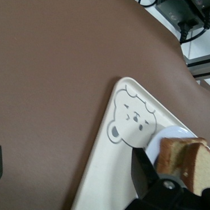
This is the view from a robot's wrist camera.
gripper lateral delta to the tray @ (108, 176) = 49 mm to the right
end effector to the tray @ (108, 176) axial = 144 mm
